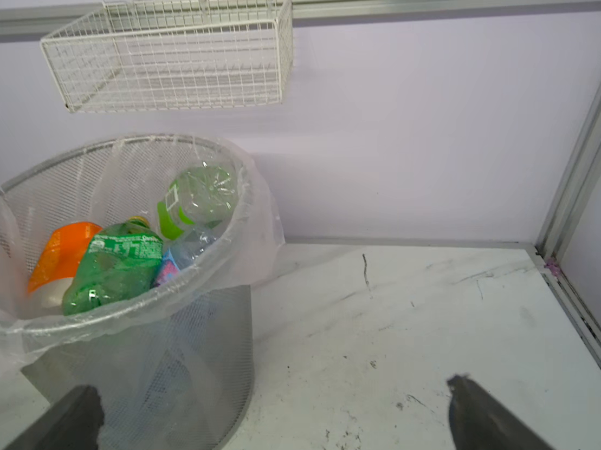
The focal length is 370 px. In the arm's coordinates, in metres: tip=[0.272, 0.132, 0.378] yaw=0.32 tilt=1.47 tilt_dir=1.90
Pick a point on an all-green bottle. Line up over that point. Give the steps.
All-green bottle: at (121, 261)
Going straight down, the gripper lands: below the picture
Error right in the picture ~ -0.144 m
Error up in the picture ~ 0.197 m
Picture right, in the arm's axes = (cos(yaw), sin(yaw)) = (cos(0.32), sin(0.32)) = (0.949, 0.315)
Picture up, in the arm's axes = (-sin(yaw), cos(yaw)) = (-0.315, 0.949)
Move = error right * picture right + error up * picture up = -0.144 * (0.949, 0.315) + 0.197 * (-0.315, 0.949) = (-0.199, 0.142) m
New position = tip + move = (0.272, 0.132) + (-0.199, 0.142) = (0.073, 0.274) m
Distance to move = sqrt((-0.199)**2 + 0.142**2) = 0.244 m
Lined up to begin with (within 0.02 m)? 0.244 >= 0.02, so no
